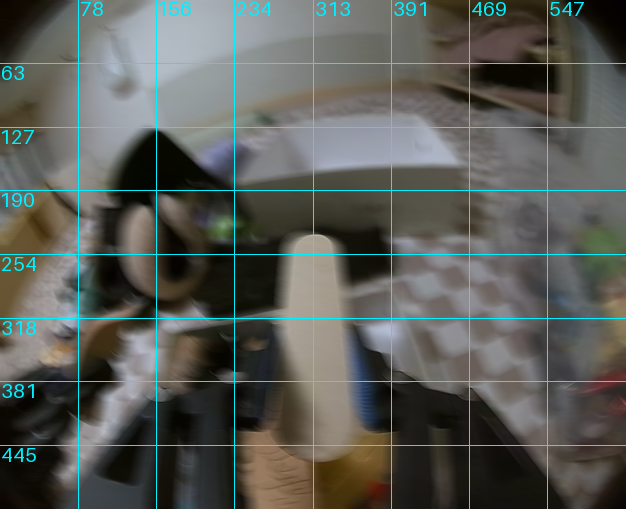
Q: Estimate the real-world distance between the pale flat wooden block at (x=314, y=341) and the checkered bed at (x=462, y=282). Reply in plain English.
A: Straight-line distance, the pale flat wooden block at (x=314, y=341) to the checkered bed at (x=462, y=282): 0.243 meters.
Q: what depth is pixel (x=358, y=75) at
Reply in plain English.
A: The distance from the camera to pixel (x=358, y=75) is 0.936 meters.
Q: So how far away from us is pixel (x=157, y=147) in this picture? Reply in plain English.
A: The z-distance from the camera to pixel (x=157, y=147) is 0.274 meters.
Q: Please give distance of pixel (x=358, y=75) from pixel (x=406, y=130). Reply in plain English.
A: Between pixel (x=358, y=75) and pixel (x=406, y=130), the distance is 0.778 meters.
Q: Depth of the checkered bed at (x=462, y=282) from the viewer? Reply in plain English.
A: The checkered bed at (x=462, y=282) has a depth from the camera of 0.262 meters.
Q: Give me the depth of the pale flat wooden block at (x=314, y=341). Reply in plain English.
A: Looking through the camera, the pale flat wooden block at (x=314, y=341) is about 0.106 meters away.
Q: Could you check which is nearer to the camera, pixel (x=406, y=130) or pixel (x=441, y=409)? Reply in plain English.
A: Out of pixel (x=406, y=130) and pixel (x=441, y=409), closest to the camera is pixel (x=441, y=409).
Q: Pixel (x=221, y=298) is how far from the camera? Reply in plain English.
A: Looking through the camera, pixel (x=221, y=298) is about 0.297 meters away.
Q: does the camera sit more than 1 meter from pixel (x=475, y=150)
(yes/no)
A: no
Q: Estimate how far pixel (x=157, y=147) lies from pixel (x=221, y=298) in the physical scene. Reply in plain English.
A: The Euclidean distance from pixel (x=221, y=298) to pixel (x=157, y=147) measures 0.236 meters.
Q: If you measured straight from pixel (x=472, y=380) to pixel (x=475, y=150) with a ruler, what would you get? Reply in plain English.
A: The direct distance between pixel (x=472, y=380) and pixel (x=475, y=150) works out to 0.579 meters.
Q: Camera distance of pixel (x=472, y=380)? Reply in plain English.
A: Measured from the camera, pixel (x=472, y=380) is 0.177 meters away.
